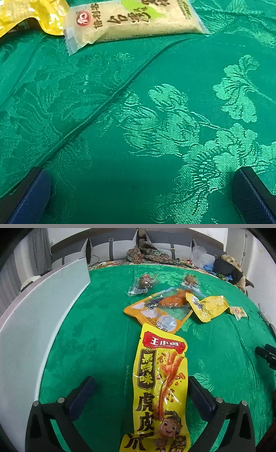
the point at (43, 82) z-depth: 15.6 centimetres
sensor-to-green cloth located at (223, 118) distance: 13.7 centimetres
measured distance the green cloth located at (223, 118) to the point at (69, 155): 8.6 centimetres
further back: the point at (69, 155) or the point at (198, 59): the point at (198, 59)
